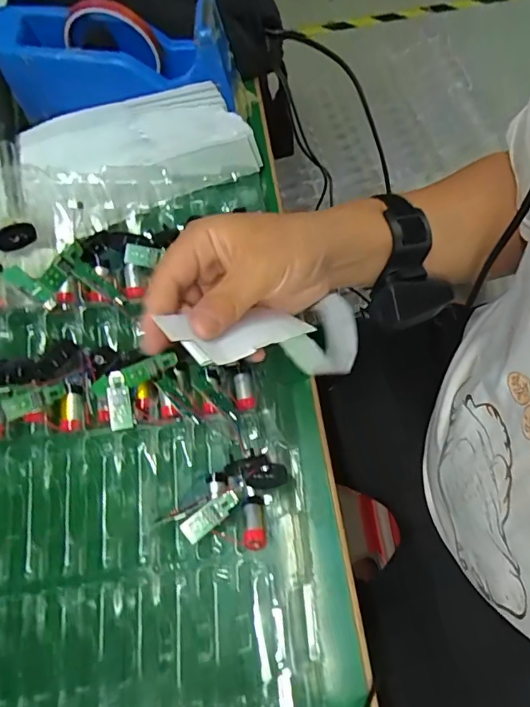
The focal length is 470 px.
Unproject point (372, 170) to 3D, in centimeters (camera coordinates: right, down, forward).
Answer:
(18.0, -29.6, 76.6)

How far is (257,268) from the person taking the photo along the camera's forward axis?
0.903ft

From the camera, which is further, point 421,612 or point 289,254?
point 421,612

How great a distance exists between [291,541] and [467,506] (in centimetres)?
13.7

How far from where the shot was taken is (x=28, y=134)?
48.0cm

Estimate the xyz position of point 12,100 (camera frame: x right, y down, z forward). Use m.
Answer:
(-0.222, -0.226, 0.469)

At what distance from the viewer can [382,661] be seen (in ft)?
1.459

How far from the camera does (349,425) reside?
525mm

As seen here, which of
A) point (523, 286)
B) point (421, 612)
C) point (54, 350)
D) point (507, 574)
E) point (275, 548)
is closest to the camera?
point (523, 286)

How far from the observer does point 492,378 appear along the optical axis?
315 millimetres

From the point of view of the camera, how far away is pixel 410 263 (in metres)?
0.347

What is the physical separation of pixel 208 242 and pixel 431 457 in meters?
0.272

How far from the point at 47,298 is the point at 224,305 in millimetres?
200

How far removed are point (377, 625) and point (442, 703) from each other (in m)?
0.090

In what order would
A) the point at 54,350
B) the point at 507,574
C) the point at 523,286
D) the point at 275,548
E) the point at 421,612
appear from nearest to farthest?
the point at 523,286, the point at 507,574, the point at 275,548, the point at 54,350, the point at 421,612

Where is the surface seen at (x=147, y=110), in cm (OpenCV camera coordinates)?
(-10.3, -22.0, 45.9)

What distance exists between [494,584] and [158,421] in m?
0.277

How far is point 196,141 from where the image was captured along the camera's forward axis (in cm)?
44.9

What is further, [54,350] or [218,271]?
[54,350]

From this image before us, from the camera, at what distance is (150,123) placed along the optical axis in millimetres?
459

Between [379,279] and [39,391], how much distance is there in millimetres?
269

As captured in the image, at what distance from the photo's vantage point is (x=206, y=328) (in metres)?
0.257

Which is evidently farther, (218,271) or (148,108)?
(148,108)
